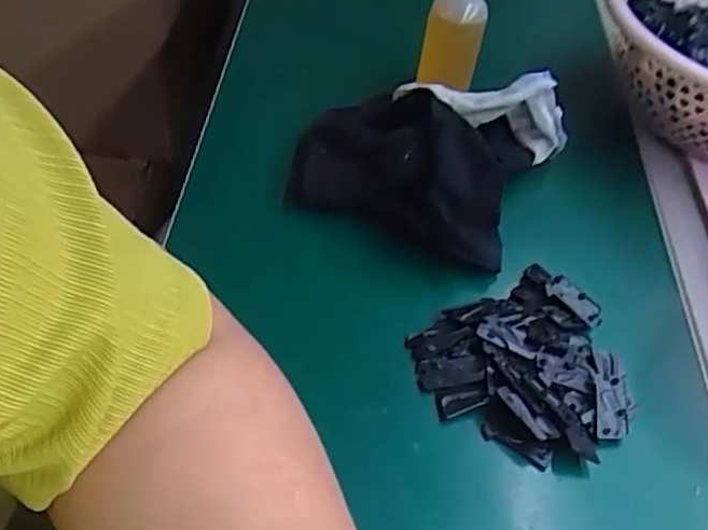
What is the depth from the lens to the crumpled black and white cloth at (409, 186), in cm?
43.0
